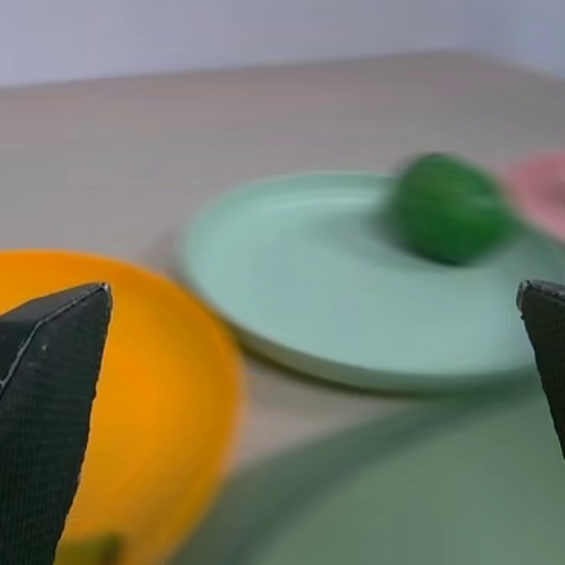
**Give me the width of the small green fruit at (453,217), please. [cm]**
5.6 cm

